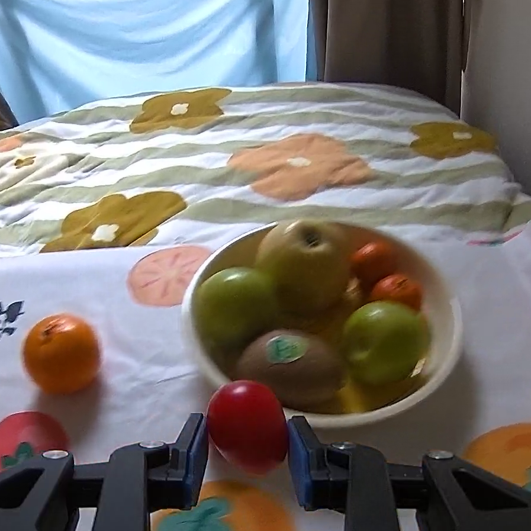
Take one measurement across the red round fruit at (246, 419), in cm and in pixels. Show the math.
Real size ≈ 3.0 cm
Edges: (242, 380), (252, 473)
Size in the image = √((252 − 242)² + (473 − 380)²) = 94 px
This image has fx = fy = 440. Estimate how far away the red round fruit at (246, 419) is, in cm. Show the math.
Depth = focal length × real size / size in the image = 440 × 3.0 / 94 = 14.0 cm
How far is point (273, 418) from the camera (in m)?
0.133
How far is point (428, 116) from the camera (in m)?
1.024
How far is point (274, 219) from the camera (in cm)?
74.6
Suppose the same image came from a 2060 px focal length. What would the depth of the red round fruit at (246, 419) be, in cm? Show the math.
Depth = focal length × real size / size in the image = 2060 × 3.0 / 94 = 65.7 cm
